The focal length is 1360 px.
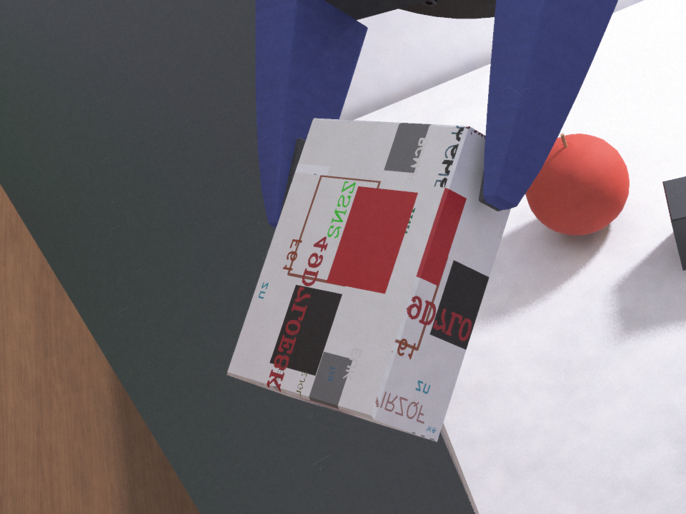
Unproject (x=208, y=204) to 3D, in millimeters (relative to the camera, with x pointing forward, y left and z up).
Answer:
(2927, 289, 113)

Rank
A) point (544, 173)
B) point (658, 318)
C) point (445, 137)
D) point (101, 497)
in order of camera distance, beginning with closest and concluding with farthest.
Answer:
point (445, 137), point (658, 318), point (544, 173), point (101, 497)

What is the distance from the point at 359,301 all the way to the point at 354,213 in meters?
0.027

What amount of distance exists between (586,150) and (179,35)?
9.329 feet

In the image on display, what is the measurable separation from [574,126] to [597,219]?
0.494 feet

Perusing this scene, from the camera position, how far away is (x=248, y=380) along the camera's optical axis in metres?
0.389

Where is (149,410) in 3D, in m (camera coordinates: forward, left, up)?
(2.459, 0.348, -0.278)

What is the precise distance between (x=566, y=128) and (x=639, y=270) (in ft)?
0.600

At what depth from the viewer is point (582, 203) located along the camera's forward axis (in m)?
0.882

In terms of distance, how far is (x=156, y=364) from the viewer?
255.7cm

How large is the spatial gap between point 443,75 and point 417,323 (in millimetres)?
806

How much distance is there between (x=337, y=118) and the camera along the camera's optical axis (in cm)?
43.7

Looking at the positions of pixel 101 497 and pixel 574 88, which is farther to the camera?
pixel 101 497

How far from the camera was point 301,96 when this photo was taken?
0.427 meters

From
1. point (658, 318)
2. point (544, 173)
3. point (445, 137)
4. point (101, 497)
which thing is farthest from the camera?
point (101, 497)

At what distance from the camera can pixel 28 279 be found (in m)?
1.084

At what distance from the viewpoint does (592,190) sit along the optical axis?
34.61 inches

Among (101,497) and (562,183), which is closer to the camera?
(562,183)

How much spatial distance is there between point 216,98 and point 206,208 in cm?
46.1

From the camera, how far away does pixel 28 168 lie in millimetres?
3330

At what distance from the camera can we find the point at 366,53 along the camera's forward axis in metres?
1.114

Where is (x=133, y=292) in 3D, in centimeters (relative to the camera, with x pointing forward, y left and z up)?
(276.5, 42.4, -7.2)
